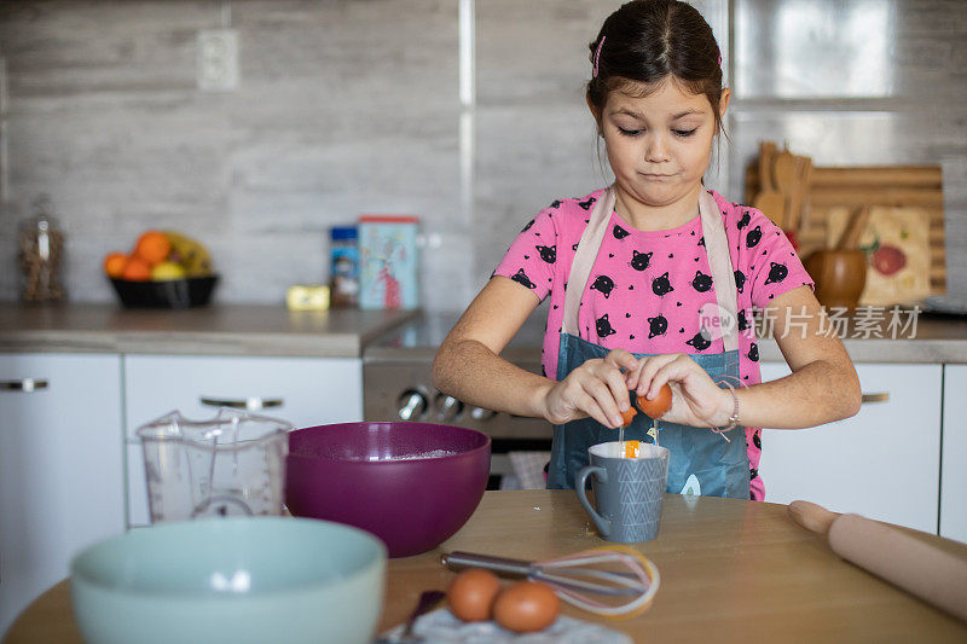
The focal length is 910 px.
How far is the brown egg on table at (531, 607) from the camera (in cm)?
63.7
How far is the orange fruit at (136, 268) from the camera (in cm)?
227.0
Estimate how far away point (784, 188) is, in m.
2.203
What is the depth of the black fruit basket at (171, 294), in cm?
226.6
